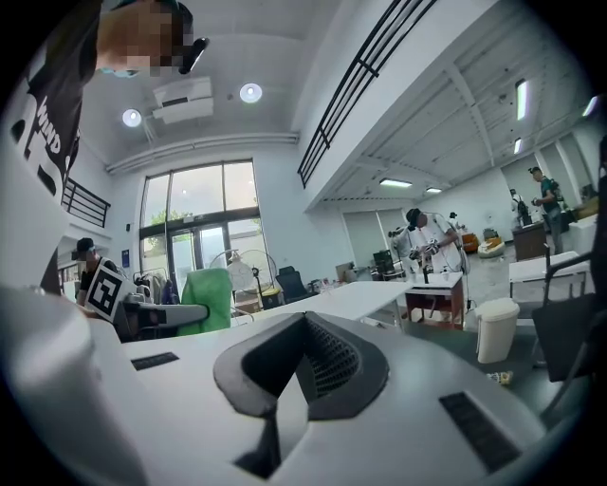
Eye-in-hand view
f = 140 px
Query: Which one is farther, camera-wise: the point at (405,141) or the point at (302,261)? Format: JSON
Result: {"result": "point at (302,261)"}
Query: Work out whether the point at (403,163) or the point at (220,184) is the more distant one. Format: JSON
Result: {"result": "point at (220,184)"}
Query: What depth would a depth sensor at the camera report for the point at (271,243) in meters? Format: JSON
Result: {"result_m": 3.58}
Query: Work out how far the point at (261,245) is from the camera's viewpoint. Give it in meters. Format: JSON
Result: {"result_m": 3.71}
